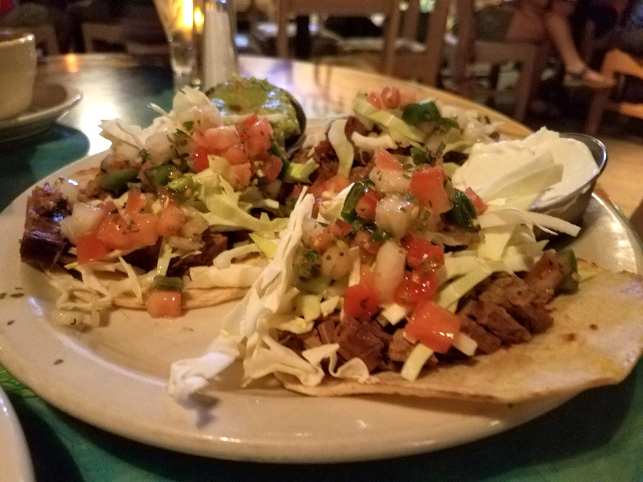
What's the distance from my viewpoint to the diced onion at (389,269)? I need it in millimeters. Roughly 253 mm.
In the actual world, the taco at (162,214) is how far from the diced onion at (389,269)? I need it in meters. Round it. Somewhere around 0.10 m.
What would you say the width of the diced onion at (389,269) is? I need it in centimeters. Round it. 1 cm or so.
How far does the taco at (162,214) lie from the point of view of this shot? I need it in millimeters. It's roughly 304 mm from the lens.
